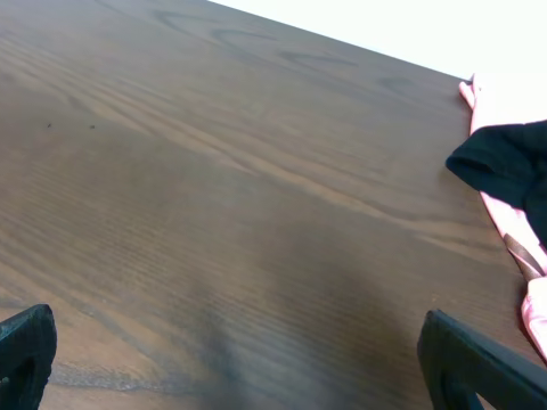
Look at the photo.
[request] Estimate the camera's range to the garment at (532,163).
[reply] about 34.0 centimetres
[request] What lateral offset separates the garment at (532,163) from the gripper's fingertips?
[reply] right by 27.3 centimetres
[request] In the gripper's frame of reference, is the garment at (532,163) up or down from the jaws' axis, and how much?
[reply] down by 3.6 centimetres
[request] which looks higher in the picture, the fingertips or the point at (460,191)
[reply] the point at (460,191)
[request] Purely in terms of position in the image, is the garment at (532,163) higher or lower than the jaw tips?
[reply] higher
